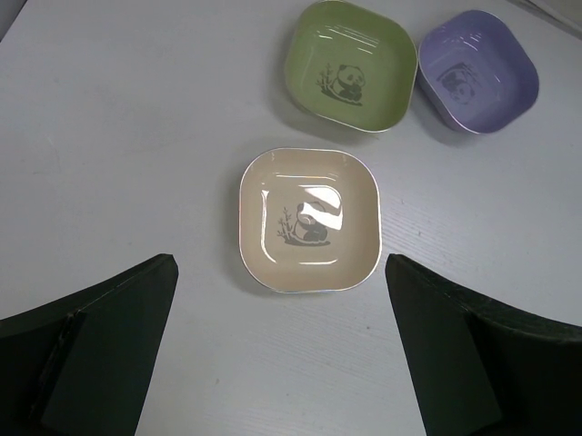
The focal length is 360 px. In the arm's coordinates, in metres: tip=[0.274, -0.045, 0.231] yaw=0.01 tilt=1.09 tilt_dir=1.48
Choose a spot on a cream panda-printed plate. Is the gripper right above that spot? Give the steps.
Cream panda-printed plate: at (310, 233)
Going straight down, the gripper lands at: (246, 279)
Offset right in the picture ≈ 0.066 m
Offset up in the picture ≈ 0.048 m
Picture right, in the arm's axes = (cos(yaw), sin(yaw)) = (cos(0.01), sin(0.01)) = (1.000, 0.010)
Picture up, in the arm's axes = (-sin(yaw), cos(yaw)) = (-0.010, 1.000)
Move = offset right × picture right + offset up × picture up = 0.066 × (1.000, 0.010) + 0.048 × (-0.010, 1.000) = (0.066, 0.049) m
Target = tip + move = (0.274, -0.045) + (0.066, 0.049) = (0.340, 0.004) m
Distance to move = √(0.066² + 0.049²) = 0.082 m
Lined up (within 0.02 m)? 0.082 ≥ 0.02, so no
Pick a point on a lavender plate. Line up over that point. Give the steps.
Lavender plate: at (477, 76)
Going straight down, the gripper lands at: (246, 279)
Offset right in the picture ≈ 0.287 m
Offset up in the picture ≈ 0.255 m
Picture right, in the arm's axes = (cos(yaw), sin(yaw)) = (cos(0.01), sin(0.01)) = (1.000, 0.010)
Picture up, in the arm's axes = (-sin(yaw), cos(yaw)) = (-0.010, 1.000)
Move = offset right × picture right + offset up × picture up = 0.287 × (1.000, 0.010) + 0.255 × (-0.010, 1.000) = (0.284, 0.258) m
Target = tip + move = (0.274, -0.045) + (0.284, 0.258) = (0.558, 0.213) m
Distance to move = √(0.284² + 0.258²) = 0.384 m
Lined up already (within 0.02 m)? 0.384 ≥ 0.02, so no
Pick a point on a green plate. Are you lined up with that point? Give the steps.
Green plate: at (352, 61)
Going straight down, the gripper lands at: (246, 279)
Offset right in the picture ≈ 0.118 m
Offset up in the picture ≈ 0.255 m
Picture right, in the arm's axes = (cos(yaw), sin(yaw)) = (cos(0.01), sin(0.01)) = (1.000, 0.010)
Picture up, in the arm's axes = (-sin(yaw), cos(yaw)) = (-0.010, 1.000)
Move = offset right × picture right + offset up × picture up = 0.118 × (1.000, 0.010) + 0.255 × (-0.010, 1.000) = (0.115, 0.256) m
Target = tip + move = (0.274, -0.045) + (0.115, 0.256) = (0.389, 0.211) m
Distance to move = √(0.115² + 0.256²) = 0.281 m
Lined up (within 0.02 m)? 0.281 ≥ 0.02, so no
